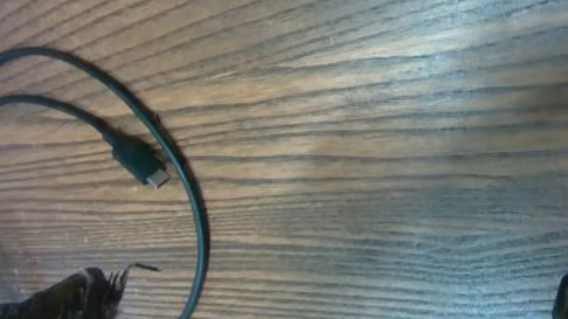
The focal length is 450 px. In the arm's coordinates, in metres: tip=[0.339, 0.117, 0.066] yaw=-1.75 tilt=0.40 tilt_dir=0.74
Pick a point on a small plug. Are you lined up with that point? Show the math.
Small plug: pixel (133, 152)
Going straight down, the gripper lands at: (406, 189)
Gap right in the image: about -0.125 m
Gap up in the image: about 0.005 m
Image right, in the arm's axes = (cos(yaw), sin(yaw)) = (cos(-1.75), sin(-1.75)) = (-0.178, -0.984)
Image up, in the arm's axes = (-sin(yaw), cos(yaw)) = (0.984, -0.178)
Move = gap right * image right + gap up * image up = -0.125 * (-0.178, -0.984) + 0.005 * (0.984, -0.178) = (0.027, 0.122) m
Goal = tip + move = (0.339, 0.117) + (0.027, 0.122) = (0.366, 0.239) m
Distance to move = sqrt(0.027^2 + 0.122^2) = 0.125 m
Lined up (within 0.02 m)? 0.125 >= 0.02, so no
